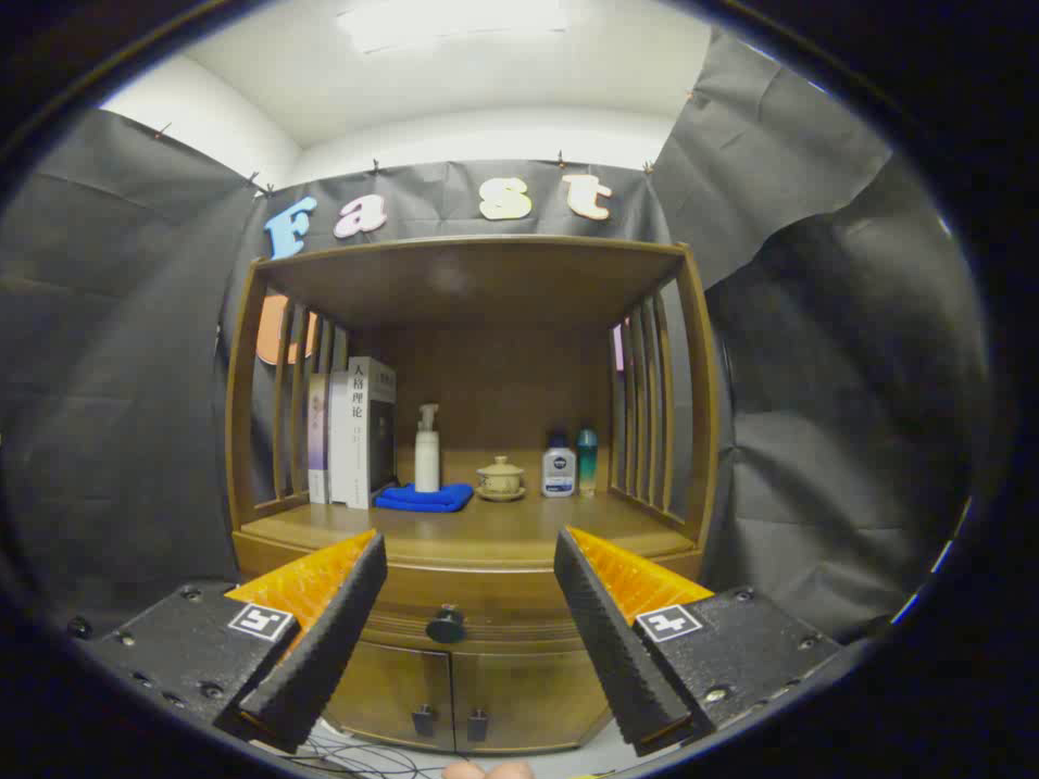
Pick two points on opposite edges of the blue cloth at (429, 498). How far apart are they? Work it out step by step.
Real span ≈ 15.1 cm
Opposite edges: (376, 498), (470, 498)
Apparent span = 470 - 376 = 94 px
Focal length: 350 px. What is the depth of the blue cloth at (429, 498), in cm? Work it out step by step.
Distance = focal length * real span / apparent span = 350 * 15.1 / 94 = 56.2 cm
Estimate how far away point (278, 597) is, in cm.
7.6
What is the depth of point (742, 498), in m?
0.721
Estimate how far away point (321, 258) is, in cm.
37.3
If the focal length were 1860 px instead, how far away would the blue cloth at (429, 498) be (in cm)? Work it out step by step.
Distance = focal length * real span / apparent span = 1860 * 15.1 / 94 = 298.8 cm
